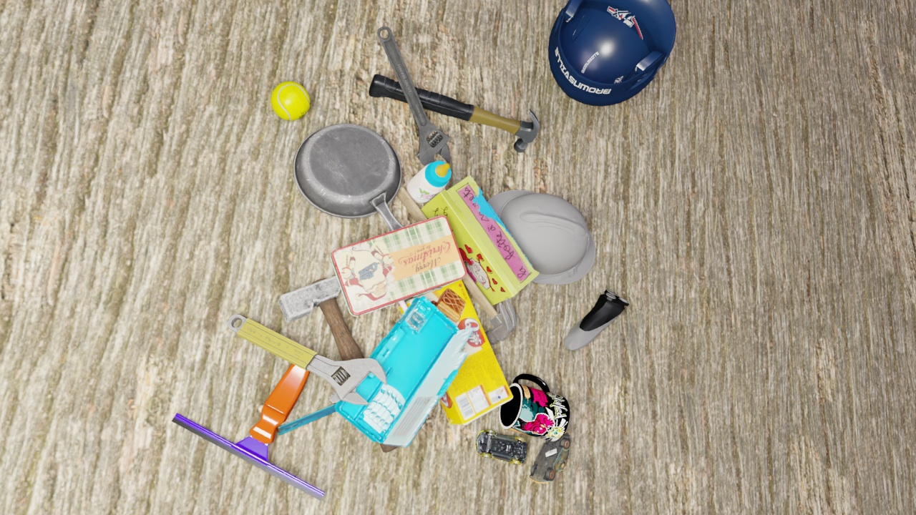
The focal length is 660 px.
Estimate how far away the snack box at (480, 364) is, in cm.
114.5
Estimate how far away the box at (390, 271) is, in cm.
107.3
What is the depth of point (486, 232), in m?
1.14
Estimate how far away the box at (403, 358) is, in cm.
100.3
